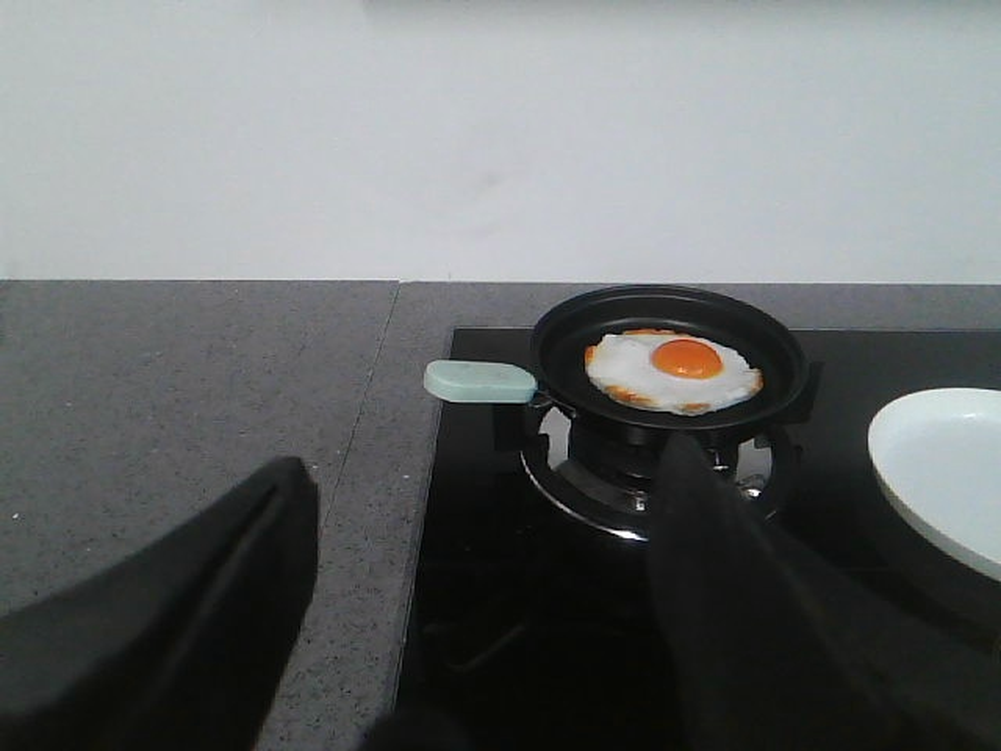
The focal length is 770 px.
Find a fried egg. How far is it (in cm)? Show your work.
Location: (651, 368)
Edge pixels: (585, 360), (761, 384)
Size in the image = √((761 - 585)² + (384 - 360)²) = 178 px
Real size ≈ 10.7 cm
Distance from the camera = focal length × real size / size in the image = 770 × 10.7 / 178 = 46.3 cm
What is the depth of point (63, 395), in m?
0.597
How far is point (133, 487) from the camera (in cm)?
50.4
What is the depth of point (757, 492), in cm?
47.4
